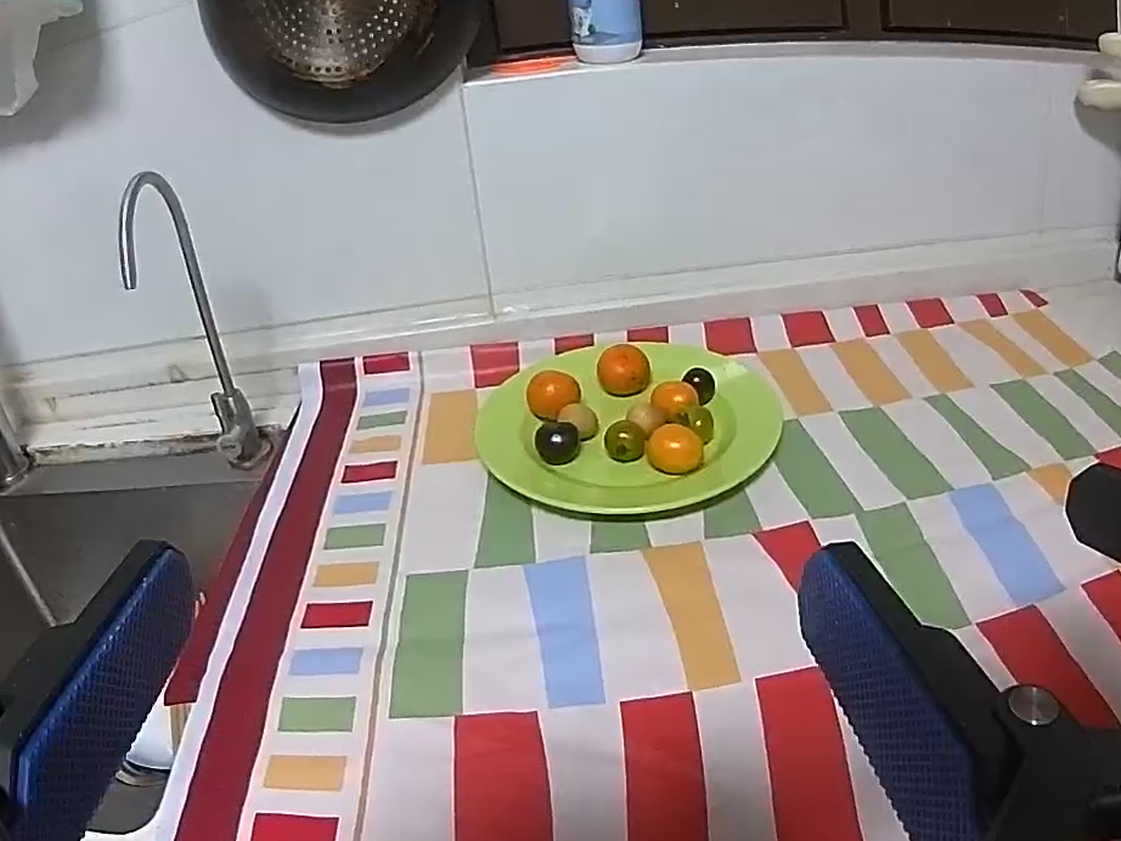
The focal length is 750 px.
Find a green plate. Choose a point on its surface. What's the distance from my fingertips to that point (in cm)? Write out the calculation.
Where the fingertips would meet: at (494, 532), depth ≈ 13.1 cm
Green plate: at (596, 485), depth ≈ 47.3 cm
Forward = object depth − fingertip depth = 47.3 − 13.1 = 34.2 cm
Right of the fingertips ≈ 6.5 cm
Down from the fingertips ≈ 6.1 cm
Total distance = √(forward² + right² + down²) = √(34.2² + 6.5² + 6.1²) = 35.3 cm
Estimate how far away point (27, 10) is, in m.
0.45
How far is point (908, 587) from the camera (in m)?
0.35
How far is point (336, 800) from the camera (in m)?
0.29
